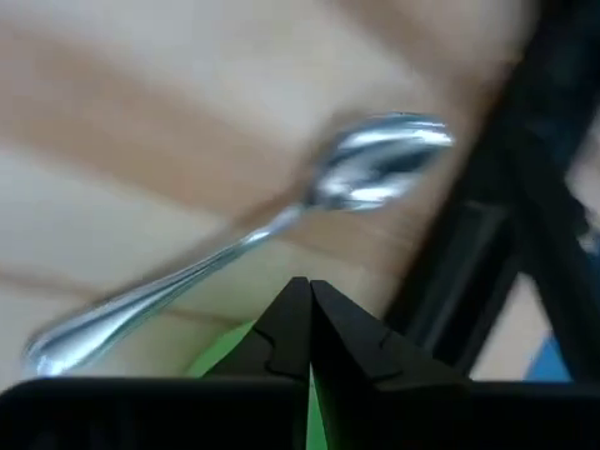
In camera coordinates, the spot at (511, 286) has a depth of 24.6 cm.
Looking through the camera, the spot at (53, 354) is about 13.9 cm away.
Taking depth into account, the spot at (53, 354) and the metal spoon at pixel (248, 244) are 8.2 cm apart.
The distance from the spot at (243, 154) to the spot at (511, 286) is 18.3 cm.
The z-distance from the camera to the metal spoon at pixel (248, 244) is 16.8 cm.
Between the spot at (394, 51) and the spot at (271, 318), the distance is 14.4 cm.
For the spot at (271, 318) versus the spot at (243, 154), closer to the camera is the spot at (271, 318).
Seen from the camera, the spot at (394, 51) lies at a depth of 17.8 cm.
